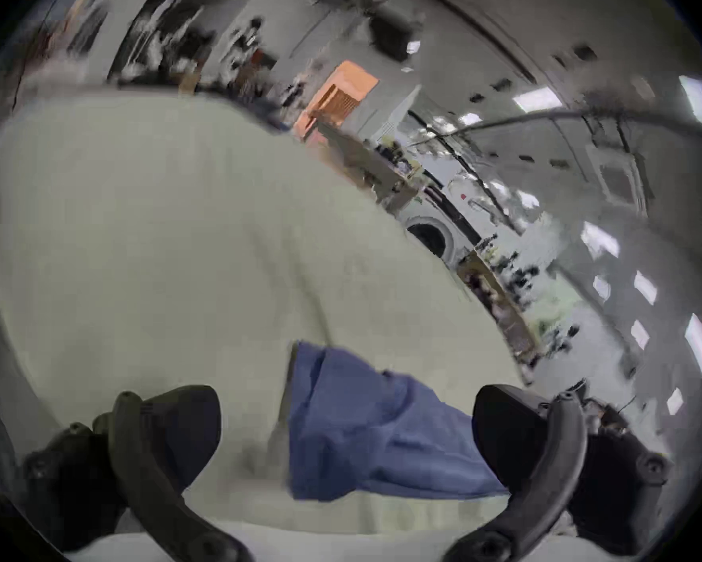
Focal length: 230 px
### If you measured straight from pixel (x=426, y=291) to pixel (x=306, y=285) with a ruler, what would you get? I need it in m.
0.44 m

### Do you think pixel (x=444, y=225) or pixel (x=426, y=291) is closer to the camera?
pixel (x=426, y=291)

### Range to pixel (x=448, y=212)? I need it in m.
1.37 m

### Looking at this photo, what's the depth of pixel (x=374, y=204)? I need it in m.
0.98 m

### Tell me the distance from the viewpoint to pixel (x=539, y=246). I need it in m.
5.13 m

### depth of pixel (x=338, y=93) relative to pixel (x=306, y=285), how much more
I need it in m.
4.44 m

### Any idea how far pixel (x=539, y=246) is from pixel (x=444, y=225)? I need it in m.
6.21 m

